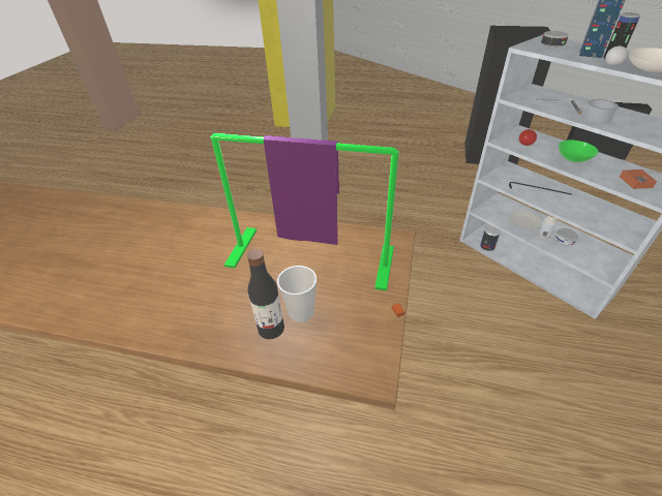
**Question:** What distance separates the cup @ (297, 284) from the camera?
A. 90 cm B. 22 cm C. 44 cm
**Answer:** A.

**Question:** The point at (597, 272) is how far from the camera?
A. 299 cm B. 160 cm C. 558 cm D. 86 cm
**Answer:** B.

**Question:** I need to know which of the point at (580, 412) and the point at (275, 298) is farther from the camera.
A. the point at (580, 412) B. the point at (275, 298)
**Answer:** A.

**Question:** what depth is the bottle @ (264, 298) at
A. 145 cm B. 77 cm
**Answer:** B.

